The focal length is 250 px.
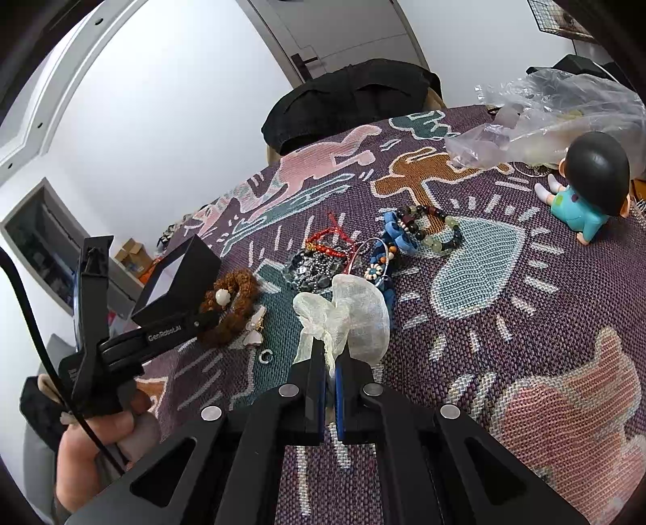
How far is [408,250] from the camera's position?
18.3 cm

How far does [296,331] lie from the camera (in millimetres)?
199

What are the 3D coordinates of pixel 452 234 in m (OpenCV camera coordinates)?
(0.107, -0.037, 0.190)

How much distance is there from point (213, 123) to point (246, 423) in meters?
1.88

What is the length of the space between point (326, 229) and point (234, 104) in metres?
1.63

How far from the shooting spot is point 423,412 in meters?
0.07

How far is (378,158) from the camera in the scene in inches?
13.80

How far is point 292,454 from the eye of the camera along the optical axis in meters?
0.13

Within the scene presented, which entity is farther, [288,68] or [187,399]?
[288,68]

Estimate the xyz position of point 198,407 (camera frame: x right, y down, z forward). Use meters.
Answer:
(-0.119, 0.120, 0.187)

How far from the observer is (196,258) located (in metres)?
0.30

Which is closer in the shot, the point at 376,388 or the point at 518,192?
the point at 376,388

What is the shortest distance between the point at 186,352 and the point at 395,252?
248 mm

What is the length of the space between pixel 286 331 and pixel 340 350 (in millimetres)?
104

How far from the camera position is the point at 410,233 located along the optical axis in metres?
0.19

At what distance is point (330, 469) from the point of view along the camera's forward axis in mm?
115

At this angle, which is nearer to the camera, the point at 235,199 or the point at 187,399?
the point at 187,399

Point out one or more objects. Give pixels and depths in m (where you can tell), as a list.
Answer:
- small ring (265, 356)
- mixed bead bracelet (432, 226)
- cream organza pouch (355, 311): 0.130 m
